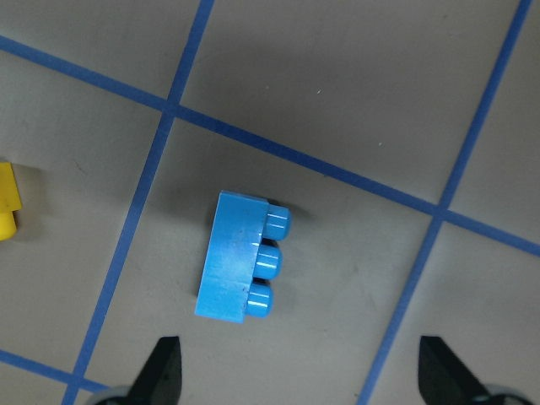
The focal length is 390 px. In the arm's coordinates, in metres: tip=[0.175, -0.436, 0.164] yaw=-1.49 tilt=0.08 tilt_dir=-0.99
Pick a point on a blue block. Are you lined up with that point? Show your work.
Blue block: pixel (245, 219)
Spot straight below the gripper: (277, 266)
Error right in the picture ≈ -0.023 m
Error up in the picture ≈ 0.037 m
Picture right, in the arm's axes = (cos(yaw), sin(yaw)) = (cos(-1.49), sin(-1.49)) = (0.081, -0.997)
Picture up, in the arm's axes = (-sin(yaw), cos(yaw)) = (0.997, 0.081)
Move = error right × picture right + error up × picture up = -0.023 × (0.081, -0.997) + 0.037 × (0.997, 0.081) = (0.035, 0.026) m
Target = tip + move = (0.175, -0.436) + (0.035, 0.026) = (0.210, -0.410) m
Length of the move = √(0.035² + 0.026²) = 0.044 m
Lined up (within 0.02 m)? 0.044 ≥ 0.02, so no
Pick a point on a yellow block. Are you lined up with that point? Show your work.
Yellow block: pixel (10, 200)
Spot straight below the gripper: (277, 266)
Error right in the picture ≈ -0.198 m
Error up in the picture ≈ 0.055 m
Picture right, in the arm's axes = (cos(yaw), sin(yaw)) = (cos(-1.49), sin(-1.49)) = (0.081, -0.997)
Picture up, in the arm's axes = (-sin(yaw), cos(yaw)) = (0.997, 0.081)
Move = error right × picture right + error up × picture up = -0.198 × (0.081, -0.997) + 0.055 × (0.997, 0.081) = (0.039, 0.202) m
Target = tip + move = (0.175, -0.436) + (0.039, 0.202) = (0.214, -0.234) m
Length of the move = √(0.039² + 0.202²) = 0.206 m
Lined up (within 0.02 m)? 0.206 ≥ 0.02, so no
